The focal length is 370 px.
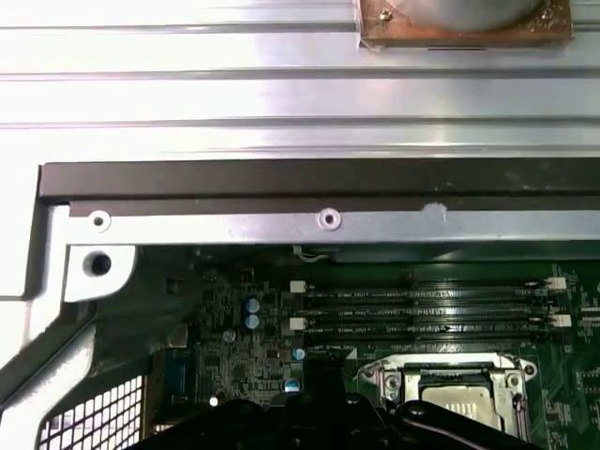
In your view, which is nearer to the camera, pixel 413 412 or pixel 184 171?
pixel 184 171

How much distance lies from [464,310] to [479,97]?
160mm

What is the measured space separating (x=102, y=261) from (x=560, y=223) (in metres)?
0.102

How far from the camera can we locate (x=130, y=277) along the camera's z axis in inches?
3.24

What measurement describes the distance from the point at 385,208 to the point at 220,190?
3.6 centimetres

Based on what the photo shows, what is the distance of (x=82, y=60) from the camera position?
10.68 inches

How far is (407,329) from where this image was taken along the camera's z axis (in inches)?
8.74

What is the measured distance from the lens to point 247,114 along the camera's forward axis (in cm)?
26.7

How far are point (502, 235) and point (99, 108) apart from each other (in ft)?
0.908

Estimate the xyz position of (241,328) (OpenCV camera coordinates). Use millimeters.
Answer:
(-35, 59, 224)

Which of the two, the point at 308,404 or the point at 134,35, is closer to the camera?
the point at 308,404

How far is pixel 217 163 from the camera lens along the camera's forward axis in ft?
0.270

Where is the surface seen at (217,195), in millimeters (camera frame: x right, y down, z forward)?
(-18, -8, 81)

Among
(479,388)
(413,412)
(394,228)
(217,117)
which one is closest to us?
(394,228)

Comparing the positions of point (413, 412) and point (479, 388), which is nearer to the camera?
point (413, 412)

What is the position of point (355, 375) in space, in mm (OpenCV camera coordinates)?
(34, 86, 218)

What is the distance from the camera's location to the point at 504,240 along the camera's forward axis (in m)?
0.081

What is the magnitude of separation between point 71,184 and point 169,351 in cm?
15.5

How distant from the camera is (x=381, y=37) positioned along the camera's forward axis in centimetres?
27.3

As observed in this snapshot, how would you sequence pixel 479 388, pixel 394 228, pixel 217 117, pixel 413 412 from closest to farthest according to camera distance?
pixel 394 228
pixel 413 412
pixel 479 388
pixel 217 117

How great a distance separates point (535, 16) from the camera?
0.908 feet

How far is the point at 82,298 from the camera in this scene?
80 mm

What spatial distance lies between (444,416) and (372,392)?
119 millimetres
